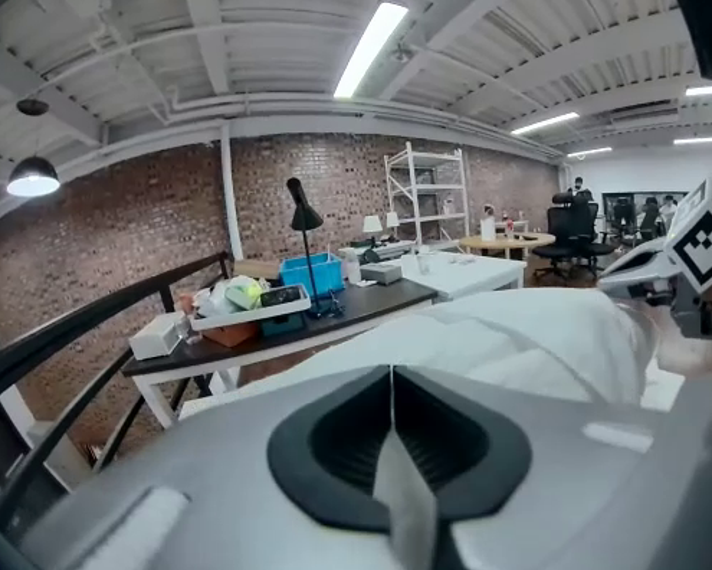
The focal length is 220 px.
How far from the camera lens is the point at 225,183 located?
220.8 centimetres

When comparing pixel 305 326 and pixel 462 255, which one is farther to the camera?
pixel 462 255

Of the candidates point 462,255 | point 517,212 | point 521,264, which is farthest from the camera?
point 517,212

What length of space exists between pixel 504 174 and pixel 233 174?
503.1 centimetres

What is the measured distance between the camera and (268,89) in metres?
2.045

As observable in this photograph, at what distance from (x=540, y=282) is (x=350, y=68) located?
10.903 feet

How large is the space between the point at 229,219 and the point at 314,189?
3.646 feet

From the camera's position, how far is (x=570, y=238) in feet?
6.459

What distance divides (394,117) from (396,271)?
290.5 cm

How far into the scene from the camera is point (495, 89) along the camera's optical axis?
195.8 cm

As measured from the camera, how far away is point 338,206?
2.817 m

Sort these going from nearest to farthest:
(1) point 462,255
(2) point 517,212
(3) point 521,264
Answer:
(3) point 521,264, (1) point 462,255, (2) point 517,212

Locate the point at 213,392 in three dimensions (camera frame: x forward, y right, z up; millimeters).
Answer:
(1321, -974, -740)

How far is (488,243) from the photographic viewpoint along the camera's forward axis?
1.726 meters

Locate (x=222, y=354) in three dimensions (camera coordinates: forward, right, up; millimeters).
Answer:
(641, -424, -226)

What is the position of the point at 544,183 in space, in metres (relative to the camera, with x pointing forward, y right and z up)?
(4.240, 5.120, 2.697)

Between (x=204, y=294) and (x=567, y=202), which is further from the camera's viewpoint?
(x=567, y=202)

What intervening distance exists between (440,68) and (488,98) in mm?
945

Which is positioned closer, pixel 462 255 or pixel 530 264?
pixel 462 255

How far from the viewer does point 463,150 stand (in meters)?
3.254

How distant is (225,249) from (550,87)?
17.186 ft

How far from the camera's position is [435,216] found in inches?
104.00

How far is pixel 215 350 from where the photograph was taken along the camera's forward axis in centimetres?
65.9
